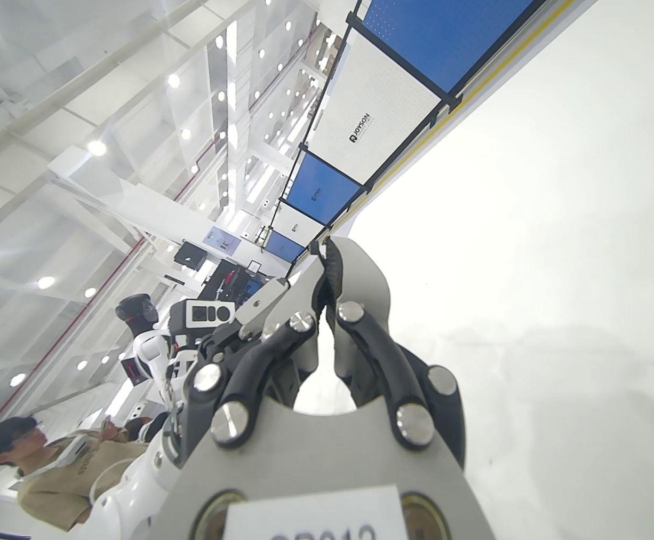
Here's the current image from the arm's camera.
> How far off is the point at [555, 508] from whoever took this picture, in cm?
The depth is 11.4 cm.
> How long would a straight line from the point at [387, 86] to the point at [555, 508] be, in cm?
It's about 257.9 cm.
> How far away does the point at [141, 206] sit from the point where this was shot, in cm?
404.4 cm, roughly.
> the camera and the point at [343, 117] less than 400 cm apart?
Yes.
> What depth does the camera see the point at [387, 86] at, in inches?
Its depth is about 78.6 in.
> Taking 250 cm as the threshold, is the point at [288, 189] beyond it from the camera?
Yes.
